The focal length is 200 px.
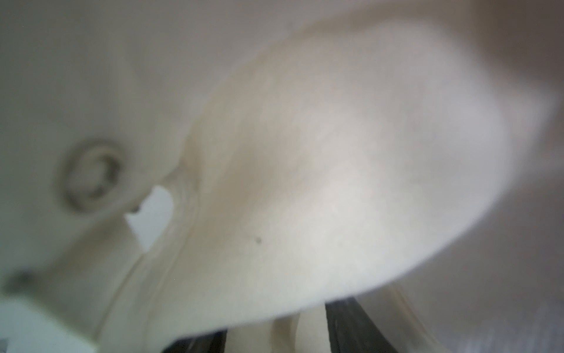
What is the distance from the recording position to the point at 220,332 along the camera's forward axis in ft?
0.271

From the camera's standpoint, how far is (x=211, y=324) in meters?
0.070

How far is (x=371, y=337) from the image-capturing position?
60 millimetres

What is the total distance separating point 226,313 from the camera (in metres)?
0.128

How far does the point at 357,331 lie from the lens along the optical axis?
6.4 centimetres

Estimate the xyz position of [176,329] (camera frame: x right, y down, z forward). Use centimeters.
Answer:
(-5.7, 8.1, 11.1)

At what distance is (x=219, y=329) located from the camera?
8.2 cm

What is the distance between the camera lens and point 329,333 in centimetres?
7.9

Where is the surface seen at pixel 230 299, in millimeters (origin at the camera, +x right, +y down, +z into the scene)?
(-32, 79, 132)

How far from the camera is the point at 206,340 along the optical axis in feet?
0.221

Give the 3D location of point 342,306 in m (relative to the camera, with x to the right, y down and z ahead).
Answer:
(0.024, 0.047, 0.075)

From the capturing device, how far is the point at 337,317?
0.242 feet
